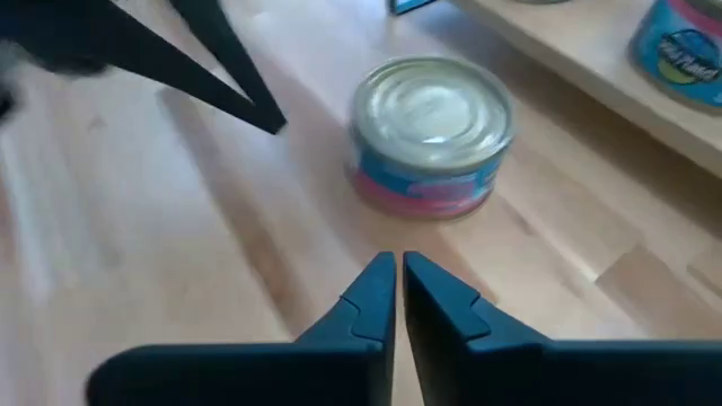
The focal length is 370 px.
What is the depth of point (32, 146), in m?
0.213
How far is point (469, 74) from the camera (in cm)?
18.9
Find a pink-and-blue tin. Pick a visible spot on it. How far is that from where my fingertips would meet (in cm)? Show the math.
Where the fingertips would meet: at (402, 265), depth ≈ 10.9 cm
Pink-and-blue tin: at (430, 134), depth ≈ 16.9 cm
Forward = object depth - fingertip depth = 16.9 - 10.9 = 6.0 cm
Right of the fingertips ≈ 1.9 cm
Down from the fingertips ≈ -5.0 cm
Straight-line distance = √(forward² + right² + down²) = √(6.0² + 1.9² + (-5.0)²) = 8.0 cm
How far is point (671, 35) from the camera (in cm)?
16.9
